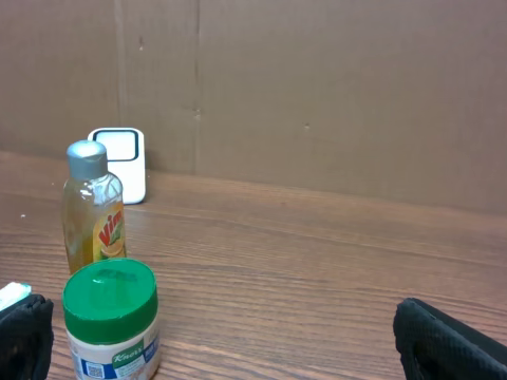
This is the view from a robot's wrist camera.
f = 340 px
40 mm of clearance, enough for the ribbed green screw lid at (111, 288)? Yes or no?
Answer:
no
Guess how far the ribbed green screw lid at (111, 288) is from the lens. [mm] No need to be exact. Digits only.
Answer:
246
